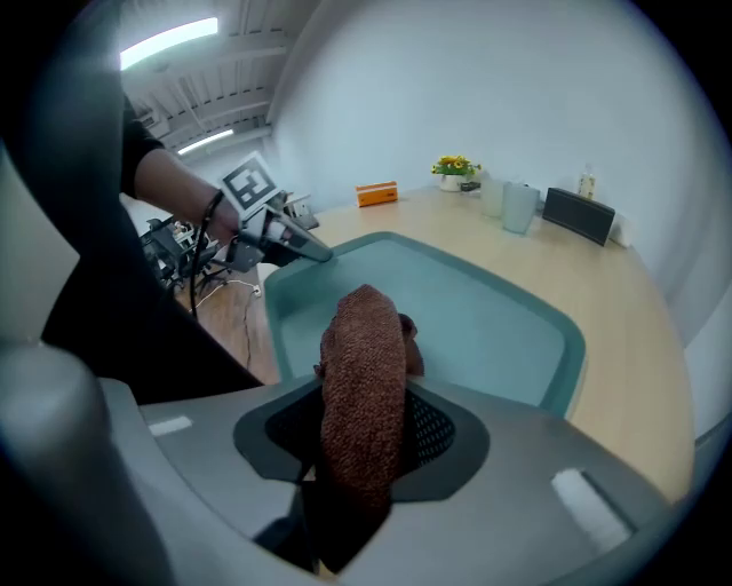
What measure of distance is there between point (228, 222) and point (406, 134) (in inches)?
47.11

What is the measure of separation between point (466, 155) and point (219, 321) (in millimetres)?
2358

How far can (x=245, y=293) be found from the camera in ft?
5.652

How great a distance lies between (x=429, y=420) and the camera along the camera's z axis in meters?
0.063

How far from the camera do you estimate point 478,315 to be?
159 millimetres

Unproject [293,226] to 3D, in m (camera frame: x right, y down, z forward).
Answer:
(-0.102, -0.089, 0.224)

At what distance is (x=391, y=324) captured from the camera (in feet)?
0.314

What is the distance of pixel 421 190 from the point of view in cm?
76.8

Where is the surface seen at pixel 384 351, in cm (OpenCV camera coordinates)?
(1.0, 3.2, 8.3)

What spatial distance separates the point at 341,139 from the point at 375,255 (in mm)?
1744

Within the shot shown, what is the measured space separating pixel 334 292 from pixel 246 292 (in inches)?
78.54

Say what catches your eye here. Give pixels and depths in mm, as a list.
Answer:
- cloth (363,371): 77 mm

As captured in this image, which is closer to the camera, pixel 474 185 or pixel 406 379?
pixel 406 379

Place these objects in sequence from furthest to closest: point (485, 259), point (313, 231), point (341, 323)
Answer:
1. point (313, 231)
2. point (485, 259)
3. point (341, 323)

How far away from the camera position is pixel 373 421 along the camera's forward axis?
0.065 m

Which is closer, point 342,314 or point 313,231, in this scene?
point 342,314

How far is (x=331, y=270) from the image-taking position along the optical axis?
0.268m

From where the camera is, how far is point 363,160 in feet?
4.161
